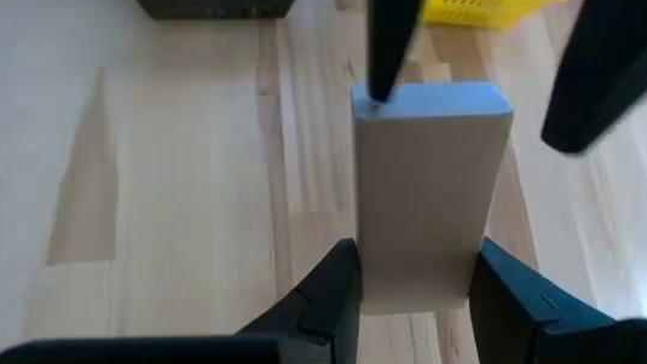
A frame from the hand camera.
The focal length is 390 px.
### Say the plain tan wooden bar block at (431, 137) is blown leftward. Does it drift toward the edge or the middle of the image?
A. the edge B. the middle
B.

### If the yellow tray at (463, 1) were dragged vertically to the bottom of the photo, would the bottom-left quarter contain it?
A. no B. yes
A.

